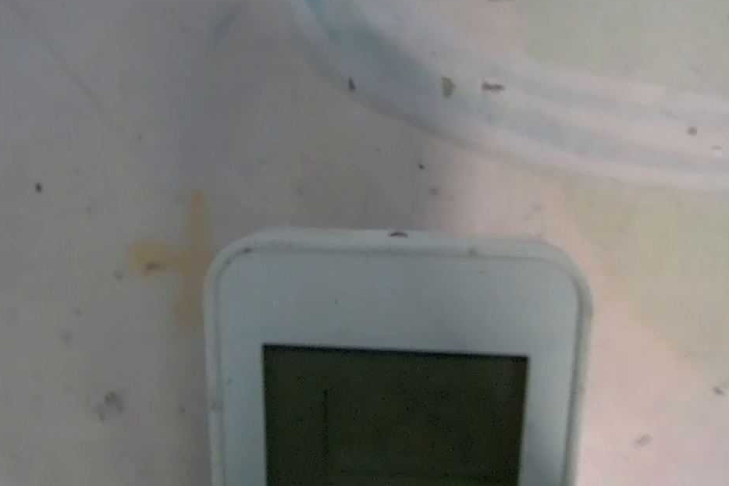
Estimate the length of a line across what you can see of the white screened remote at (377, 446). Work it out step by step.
True size ≈ 4.7 cm
Edges: (209, 446), (577, 446)
Apparent size = 577 − 209 = 368 px
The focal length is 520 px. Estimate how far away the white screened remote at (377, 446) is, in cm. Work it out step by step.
Depth = focal length × true size / apparent size = 520 × 4.7 / 368 = 6.6 cm
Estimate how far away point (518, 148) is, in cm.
10.8
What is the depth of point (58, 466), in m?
0.101
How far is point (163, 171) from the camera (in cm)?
9.5
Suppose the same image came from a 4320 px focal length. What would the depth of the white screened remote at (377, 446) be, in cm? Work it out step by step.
Depth = focal length × true size / apparent size = 4320 × 4.7 / 368 = 55.2 cm
